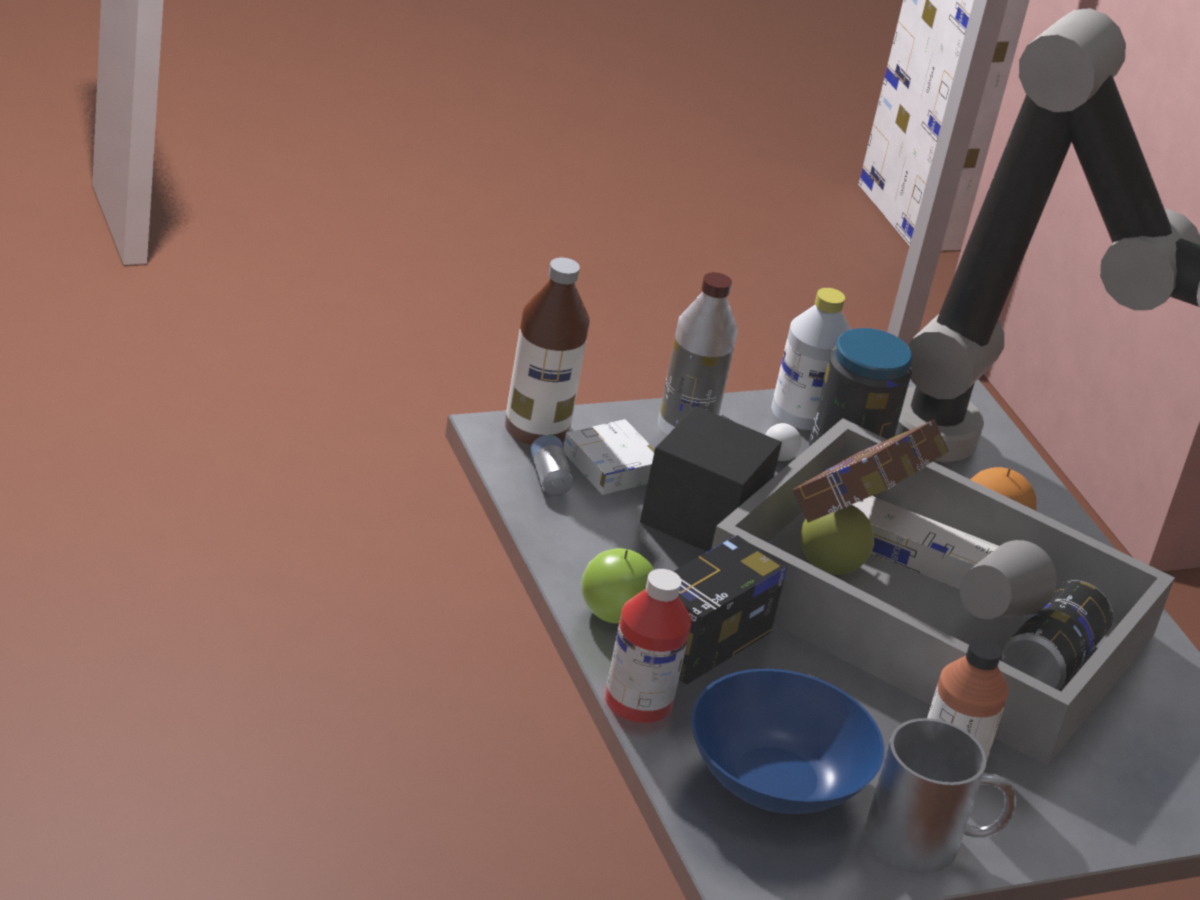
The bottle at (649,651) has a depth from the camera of 2.28 m.
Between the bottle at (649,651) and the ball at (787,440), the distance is 0.47 m.
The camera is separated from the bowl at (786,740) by 2.33 m.
